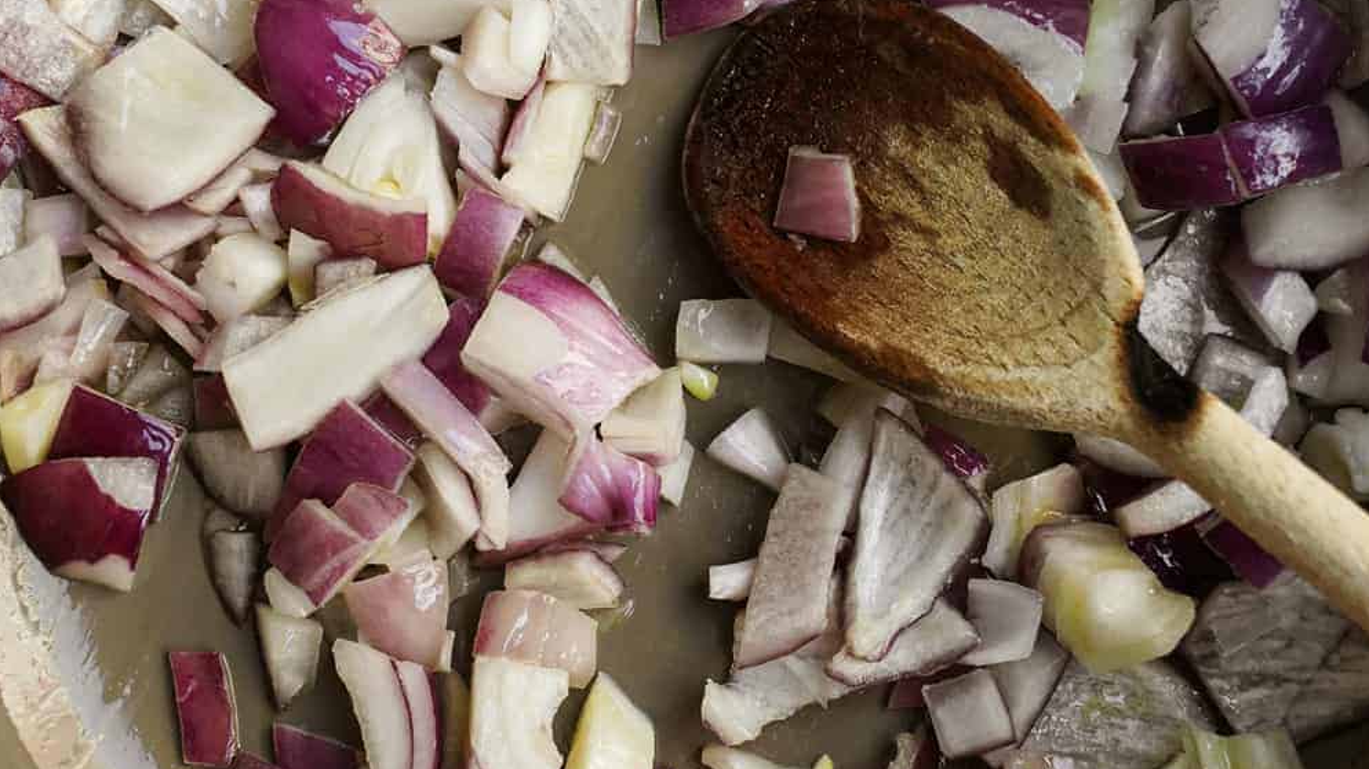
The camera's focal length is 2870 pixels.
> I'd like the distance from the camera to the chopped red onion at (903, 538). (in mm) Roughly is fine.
395
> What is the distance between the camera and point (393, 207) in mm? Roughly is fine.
395
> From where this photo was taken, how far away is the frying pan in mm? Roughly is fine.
402
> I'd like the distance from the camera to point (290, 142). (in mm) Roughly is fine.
407
